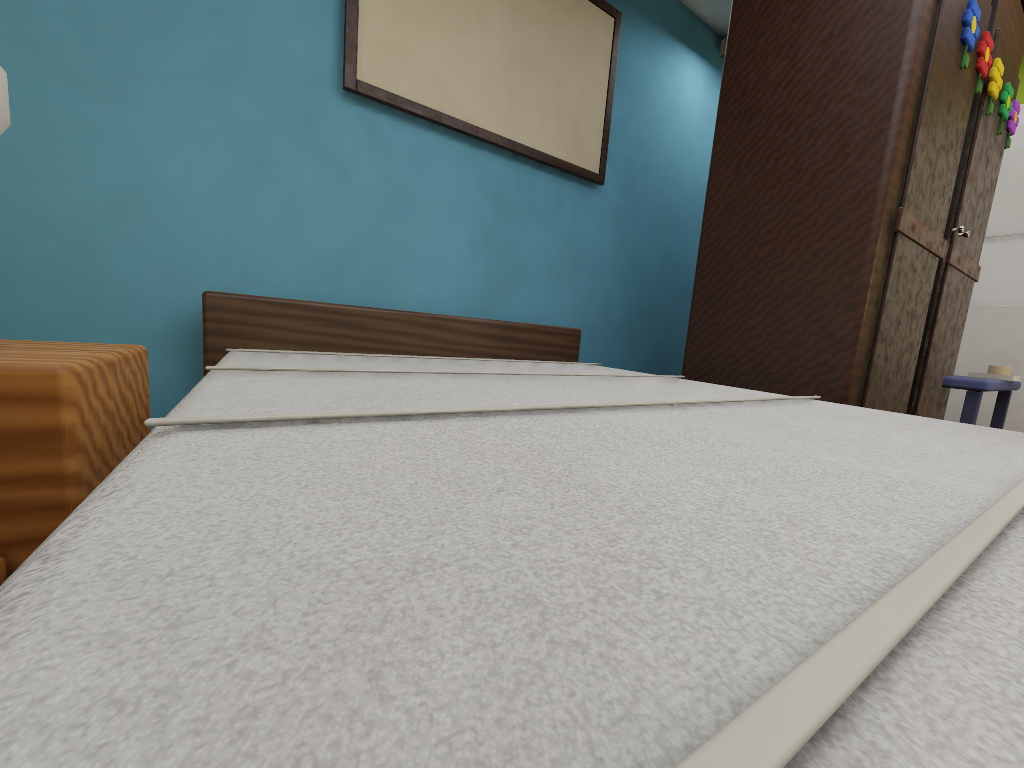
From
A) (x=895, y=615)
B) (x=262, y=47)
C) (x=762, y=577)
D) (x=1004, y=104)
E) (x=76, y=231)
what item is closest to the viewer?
(x=895, y=615)

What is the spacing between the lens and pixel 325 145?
166.9 centimetres

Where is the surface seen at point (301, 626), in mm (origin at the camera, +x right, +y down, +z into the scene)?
(-92, 105, 170)

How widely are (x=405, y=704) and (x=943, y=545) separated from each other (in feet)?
1.202

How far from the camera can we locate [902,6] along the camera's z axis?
1.311 meters

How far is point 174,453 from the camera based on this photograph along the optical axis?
35.9 centimetres

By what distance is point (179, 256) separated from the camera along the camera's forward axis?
1.477 metres

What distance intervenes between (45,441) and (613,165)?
9.112 feet

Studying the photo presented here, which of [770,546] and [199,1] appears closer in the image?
[770,546]

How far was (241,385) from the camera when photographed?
0.716 m

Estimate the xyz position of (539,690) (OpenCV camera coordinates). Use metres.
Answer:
(0.010, 0.117, 0.149)

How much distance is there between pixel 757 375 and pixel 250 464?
73.69 inches

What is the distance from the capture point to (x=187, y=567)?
0.203 m

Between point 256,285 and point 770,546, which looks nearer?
point 770,546

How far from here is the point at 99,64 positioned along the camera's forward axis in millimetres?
1300

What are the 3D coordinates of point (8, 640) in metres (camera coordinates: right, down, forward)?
(-0.198, 0.101, 0.154)

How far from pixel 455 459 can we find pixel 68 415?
22.96 inches

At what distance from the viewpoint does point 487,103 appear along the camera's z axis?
1.963 meters

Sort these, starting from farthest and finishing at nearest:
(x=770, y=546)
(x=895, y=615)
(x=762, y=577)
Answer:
(x=770, y=546)
(x=762, y=577)
(x=895, y=615)

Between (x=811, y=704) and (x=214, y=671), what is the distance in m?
0.217

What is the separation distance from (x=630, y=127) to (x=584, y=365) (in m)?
1.677

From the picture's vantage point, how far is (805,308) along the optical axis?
5.069ft

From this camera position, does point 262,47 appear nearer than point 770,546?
No
